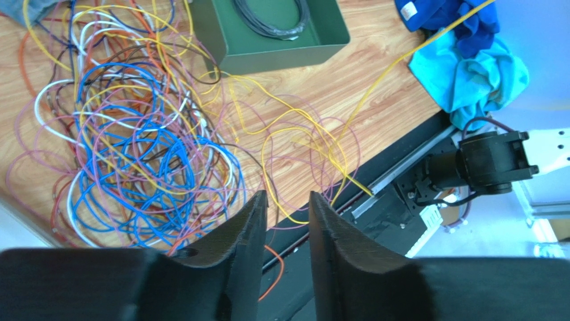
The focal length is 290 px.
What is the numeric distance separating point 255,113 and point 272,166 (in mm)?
73

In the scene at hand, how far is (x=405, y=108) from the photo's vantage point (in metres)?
0.529

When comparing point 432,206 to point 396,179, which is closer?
point 396,179

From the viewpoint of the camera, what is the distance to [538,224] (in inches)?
27.09

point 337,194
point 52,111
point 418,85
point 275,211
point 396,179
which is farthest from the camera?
point 418,85

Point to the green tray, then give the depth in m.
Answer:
(280,56), 0.359 m

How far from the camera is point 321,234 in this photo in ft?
0.300

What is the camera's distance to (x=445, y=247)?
50.0 centimetres

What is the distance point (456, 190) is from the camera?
53.3 cm

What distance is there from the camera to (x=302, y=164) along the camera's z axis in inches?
15.49

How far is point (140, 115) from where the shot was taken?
0.263 metres

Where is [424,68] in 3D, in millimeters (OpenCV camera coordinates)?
(272, -190, 576)

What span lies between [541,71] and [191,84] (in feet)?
2.216

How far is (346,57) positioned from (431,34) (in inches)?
9.76

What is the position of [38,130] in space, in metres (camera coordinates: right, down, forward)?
(-0.227, -0.030, 0.260)

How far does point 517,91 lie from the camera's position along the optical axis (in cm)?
56.9

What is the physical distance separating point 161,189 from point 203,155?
6.0 centimetres

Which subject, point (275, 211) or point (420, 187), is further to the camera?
point (420, 187)
